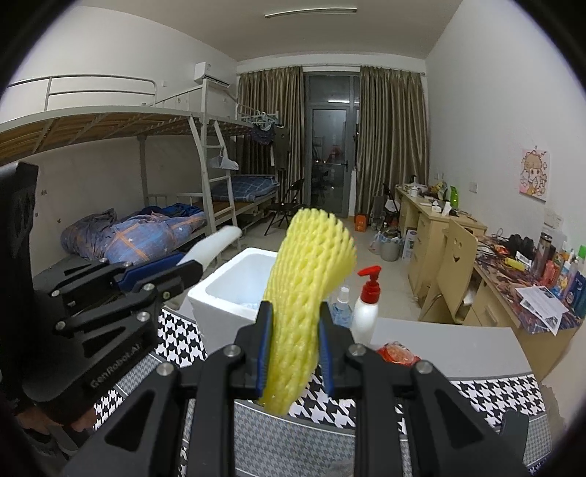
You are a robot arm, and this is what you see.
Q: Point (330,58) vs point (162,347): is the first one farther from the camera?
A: Yes
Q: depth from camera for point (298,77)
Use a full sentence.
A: Along the camera's viewing axis, point (298,77) is 298 centimeters out.
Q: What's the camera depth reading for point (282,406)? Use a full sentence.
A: The image puts point (282,406) at a depth of 8 centimeters.
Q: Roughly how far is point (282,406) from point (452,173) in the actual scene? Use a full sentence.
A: The distance from point (282,406) to point (452,173) is 287 centimeters.
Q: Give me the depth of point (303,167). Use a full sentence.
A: Point (303,167) sits 366 centimeters from the camera.
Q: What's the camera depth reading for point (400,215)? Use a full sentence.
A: The camera is separated from point (400,215) by 262 centimeters.
